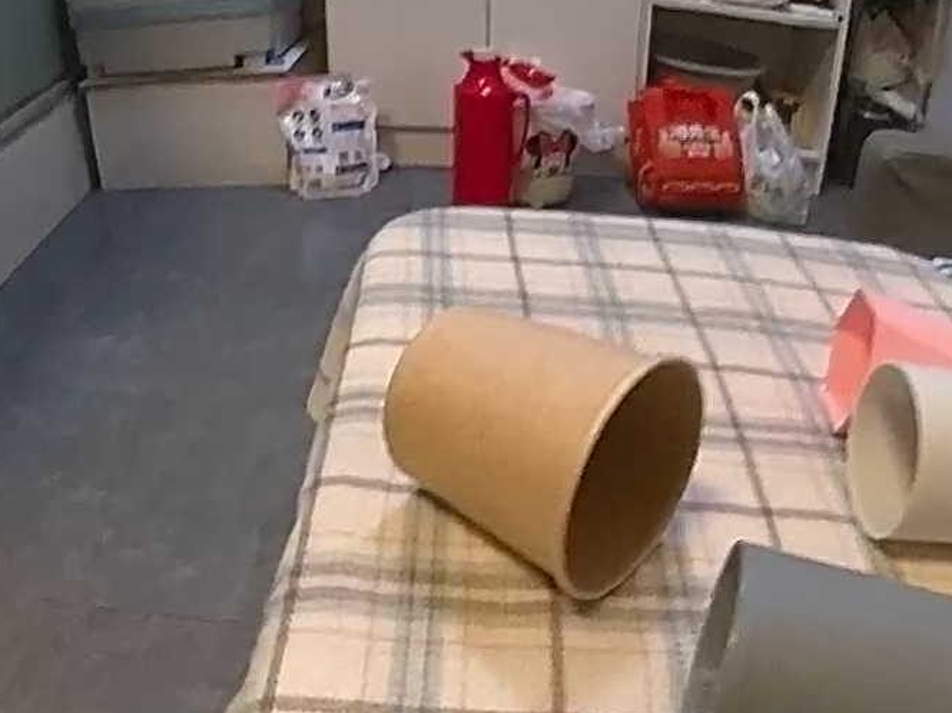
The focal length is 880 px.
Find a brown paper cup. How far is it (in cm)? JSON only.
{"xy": [560, 443], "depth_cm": 25.9}
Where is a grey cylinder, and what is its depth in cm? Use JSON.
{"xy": [918, 689], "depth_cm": 19.4}
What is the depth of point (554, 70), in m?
1.752
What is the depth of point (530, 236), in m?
0.523
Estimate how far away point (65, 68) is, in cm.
177.7
